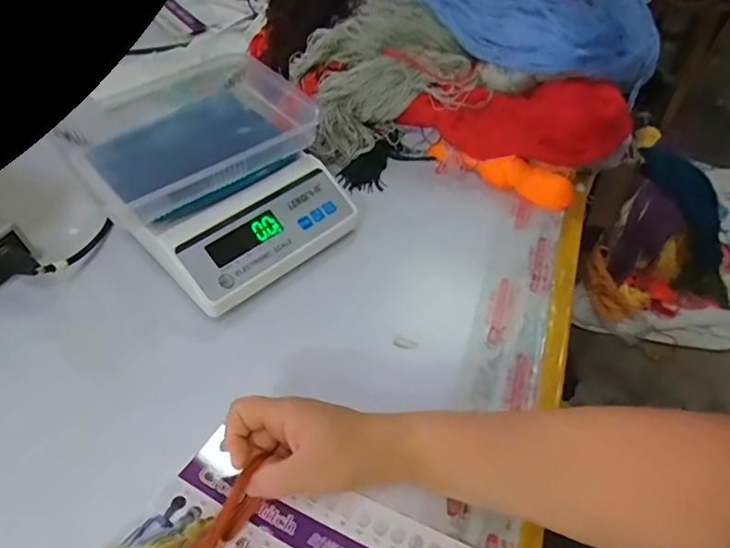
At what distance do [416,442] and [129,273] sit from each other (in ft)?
1.107

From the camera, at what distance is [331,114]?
628 millimetres

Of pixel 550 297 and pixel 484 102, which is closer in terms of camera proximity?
pixel 550 297

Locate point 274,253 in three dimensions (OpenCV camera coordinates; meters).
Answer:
(-0.088, -0.020, 0.512)

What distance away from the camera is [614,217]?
1.263m

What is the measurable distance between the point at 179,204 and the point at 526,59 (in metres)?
0.394

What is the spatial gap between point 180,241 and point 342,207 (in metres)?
0.166

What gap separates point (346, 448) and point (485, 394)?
0.514ft

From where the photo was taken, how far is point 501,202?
0.600m

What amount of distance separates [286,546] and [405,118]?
49.4 cm

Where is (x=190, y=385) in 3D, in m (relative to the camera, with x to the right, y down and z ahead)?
(-0.173, 0.111, 0.521)

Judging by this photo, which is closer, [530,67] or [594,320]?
[530,67]

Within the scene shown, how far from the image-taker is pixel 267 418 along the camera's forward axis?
36.5 centimetres

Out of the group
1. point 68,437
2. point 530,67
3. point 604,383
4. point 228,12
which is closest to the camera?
point 68,437

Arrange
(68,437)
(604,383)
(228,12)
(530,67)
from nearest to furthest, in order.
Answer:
1. (68,437)
2. (530,67)
3. (228,12)
4. (604,383)

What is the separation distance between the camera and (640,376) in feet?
3.751

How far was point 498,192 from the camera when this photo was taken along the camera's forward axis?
602 mm

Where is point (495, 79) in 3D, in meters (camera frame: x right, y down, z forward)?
(0.150, -0.224, 0.605)

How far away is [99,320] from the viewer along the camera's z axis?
1.702 ft

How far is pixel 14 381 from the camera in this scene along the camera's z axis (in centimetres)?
50.2

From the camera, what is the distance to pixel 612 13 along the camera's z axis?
1.862 feet

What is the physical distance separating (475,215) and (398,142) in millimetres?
150

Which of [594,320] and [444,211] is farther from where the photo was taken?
[594,320]
